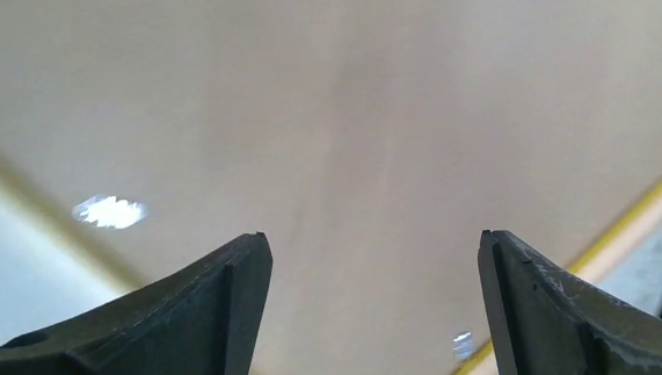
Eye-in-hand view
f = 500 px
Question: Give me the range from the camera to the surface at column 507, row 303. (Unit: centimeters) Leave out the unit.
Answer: 12.3

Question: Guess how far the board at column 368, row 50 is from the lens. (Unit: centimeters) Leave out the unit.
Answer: 22.8

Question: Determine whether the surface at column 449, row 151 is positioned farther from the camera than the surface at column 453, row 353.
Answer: no

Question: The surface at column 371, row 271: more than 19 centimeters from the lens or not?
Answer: yes

